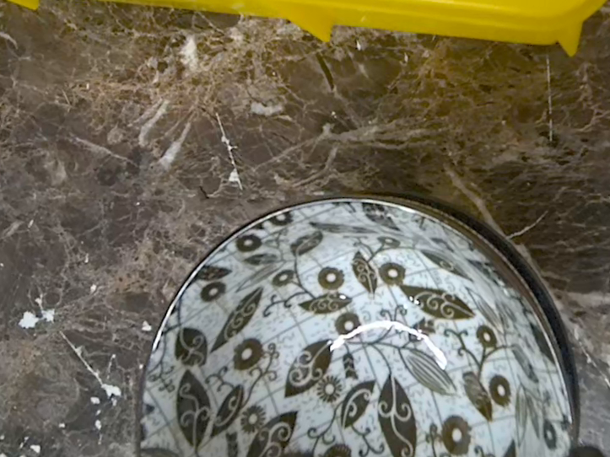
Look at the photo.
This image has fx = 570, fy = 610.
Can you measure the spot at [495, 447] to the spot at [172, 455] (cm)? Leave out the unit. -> 9.4
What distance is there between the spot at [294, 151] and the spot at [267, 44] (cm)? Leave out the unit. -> 4.7
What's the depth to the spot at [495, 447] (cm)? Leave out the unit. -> 17.4
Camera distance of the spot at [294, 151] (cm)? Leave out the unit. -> 25.5
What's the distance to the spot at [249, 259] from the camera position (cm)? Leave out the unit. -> 17.1
